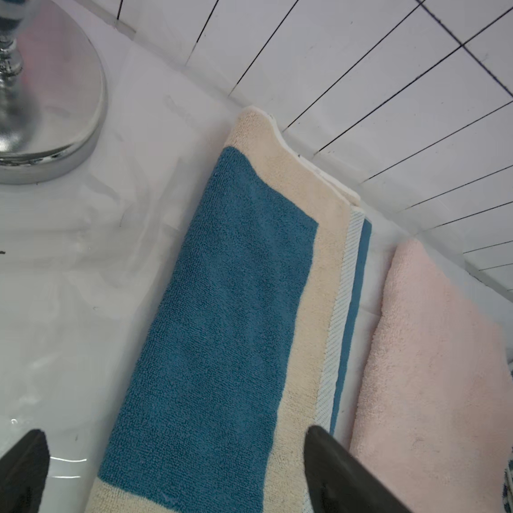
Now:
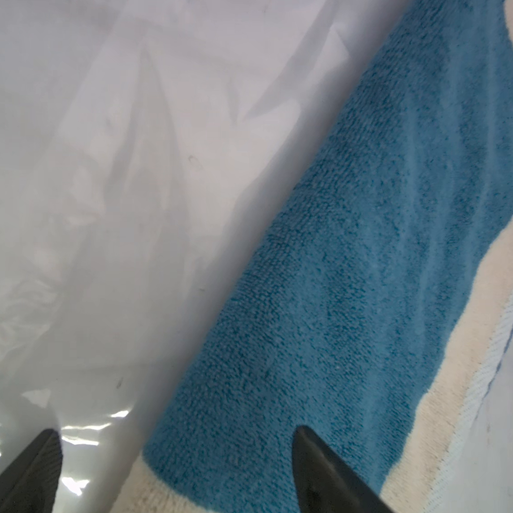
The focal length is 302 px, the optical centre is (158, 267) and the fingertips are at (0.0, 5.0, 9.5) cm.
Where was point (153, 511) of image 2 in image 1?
[102, 499]
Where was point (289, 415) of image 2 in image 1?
[174, 432]
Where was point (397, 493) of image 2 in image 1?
[277, 472]
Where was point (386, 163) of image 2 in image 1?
[197, 284]
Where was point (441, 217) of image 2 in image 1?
[251, 295]
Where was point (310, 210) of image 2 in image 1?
[161, 319]
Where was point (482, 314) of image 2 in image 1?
[311, 340]
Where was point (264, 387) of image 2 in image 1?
[154, 419]
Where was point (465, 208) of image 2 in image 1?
[267, 285]
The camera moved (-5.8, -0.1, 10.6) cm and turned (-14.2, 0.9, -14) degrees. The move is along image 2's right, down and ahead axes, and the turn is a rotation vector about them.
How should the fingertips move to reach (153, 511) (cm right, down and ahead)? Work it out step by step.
Same point in image 1: (102, 499)
Lens distortion: small
Without the rotation = (102, 499) rotated by (14.2, -0.9, 14) degrees = (66, 381)
Parallax in y = 381 − 511 = -130 px
Pixels from centre = 381 − 267 = 114 px
Depth = (focal length × move down − pixels from centre × move ahead) / parallax = (302 × (-0.1) − 114 × 10.6) / (-130) = (-30.2 − 1208.4) / (-130) = -1238.6 / (-130) = 9.5 cm
Right of the camera ≈ -0.2 cm
Down from the camera ≈ 7.2 cm
Offset = (right, down, depth) − fingertips = (-0.2, 7.2, 9.5) − (0.0, 5.0, 9.5) = (-0.2, 2.2, 0.0) cm
Would the fingertips close on that exact spot? no
